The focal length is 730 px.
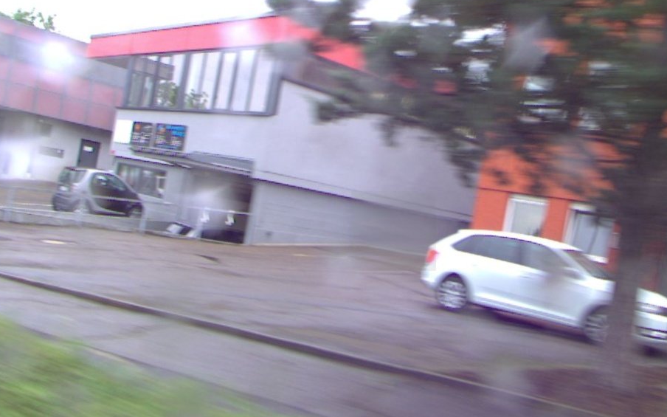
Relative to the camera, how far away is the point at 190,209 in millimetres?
19277

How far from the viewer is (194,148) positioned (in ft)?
76.8

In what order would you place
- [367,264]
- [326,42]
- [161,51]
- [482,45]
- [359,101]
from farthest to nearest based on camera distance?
[161,51], [367,264], [359,101], [326,42], [482,45]

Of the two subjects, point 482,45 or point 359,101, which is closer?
point 482,45

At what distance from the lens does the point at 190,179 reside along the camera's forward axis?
23.5 metres

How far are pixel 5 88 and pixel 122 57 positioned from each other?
766 cm

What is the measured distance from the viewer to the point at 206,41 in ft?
77.5

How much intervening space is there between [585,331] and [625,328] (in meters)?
6.31

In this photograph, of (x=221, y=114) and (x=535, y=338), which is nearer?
(x=535, y=338)

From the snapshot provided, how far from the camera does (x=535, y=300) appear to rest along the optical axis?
11.4m

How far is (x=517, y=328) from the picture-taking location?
11427 mm

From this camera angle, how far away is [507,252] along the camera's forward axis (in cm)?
1177

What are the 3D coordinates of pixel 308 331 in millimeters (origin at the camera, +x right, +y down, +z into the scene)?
(-272, 1325, 8176)

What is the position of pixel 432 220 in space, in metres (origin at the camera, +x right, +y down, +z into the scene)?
(3.50, 0.40, 25.34)

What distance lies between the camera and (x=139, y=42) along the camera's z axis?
89.7 ft

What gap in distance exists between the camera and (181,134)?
2410cm

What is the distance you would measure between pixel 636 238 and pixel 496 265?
539cm

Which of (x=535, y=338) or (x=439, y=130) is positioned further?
(x=535, y=338)

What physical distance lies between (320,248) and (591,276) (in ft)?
38.3

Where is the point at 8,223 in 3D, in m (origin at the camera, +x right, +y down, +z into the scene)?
(-7.13, 0.33, 16.43)

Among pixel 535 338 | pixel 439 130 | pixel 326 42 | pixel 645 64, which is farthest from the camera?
pixel 535 338

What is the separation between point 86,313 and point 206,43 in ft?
56.2

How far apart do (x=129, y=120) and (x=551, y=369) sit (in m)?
22.5
